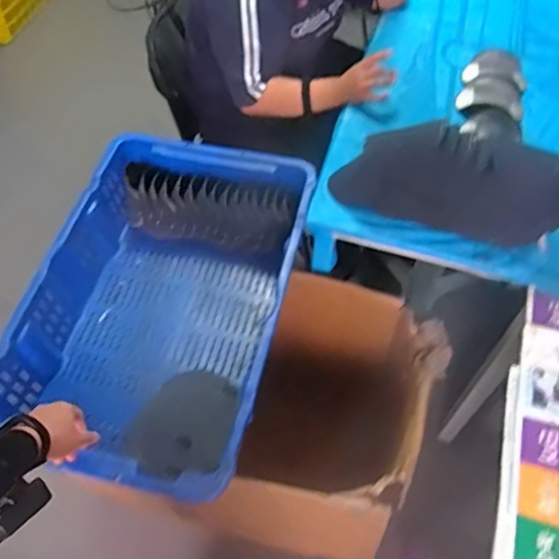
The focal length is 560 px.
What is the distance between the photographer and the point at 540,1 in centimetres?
154.3

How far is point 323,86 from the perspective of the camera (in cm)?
128.4

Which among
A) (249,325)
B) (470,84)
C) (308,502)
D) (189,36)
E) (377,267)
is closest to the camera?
(308,502)

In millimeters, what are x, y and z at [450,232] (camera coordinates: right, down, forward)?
(317, -88, 1050)

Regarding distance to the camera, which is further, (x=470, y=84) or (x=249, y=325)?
(x=470, y=84)

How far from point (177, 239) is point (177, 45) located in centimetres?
58.9

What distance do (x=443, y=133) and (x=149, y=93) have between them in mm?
1319

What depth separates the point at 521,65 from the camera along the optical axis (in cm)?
135.4

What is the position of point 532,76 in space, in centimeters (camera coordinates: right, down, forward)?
(60.4, -48.5, 134.8)

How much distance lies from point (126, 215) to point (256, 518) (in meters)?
0.670

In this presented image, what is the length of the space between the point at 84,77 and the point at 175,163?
94.0 cm

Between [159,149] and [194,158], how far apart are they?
7.7cm

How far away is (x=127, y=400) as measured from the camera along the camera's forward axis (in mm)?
1052

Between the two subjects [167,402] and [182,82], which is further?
[182,82]

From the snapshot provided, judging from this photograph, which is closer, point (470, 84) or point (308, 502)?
point (308, 502)

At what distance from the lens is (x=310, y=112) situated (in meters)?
1.333

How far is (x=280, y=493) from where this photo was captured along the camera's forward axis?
39.42 inches

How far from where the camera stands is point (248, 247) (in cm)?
118.5

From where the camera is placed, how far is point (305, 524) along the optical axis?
0.986 m

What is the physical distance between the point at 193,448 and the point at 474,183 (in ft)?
2.180

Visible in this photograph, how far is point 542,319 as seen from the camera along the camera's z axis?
979 mm

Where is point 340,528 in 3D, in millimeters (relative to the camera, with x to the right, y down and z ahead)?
(106, 430, 976)

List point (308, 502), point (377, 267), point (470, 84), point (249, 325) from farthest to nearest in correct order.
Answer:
point (377, 267), point (470, 84), point (249, 325), point (308, 502)
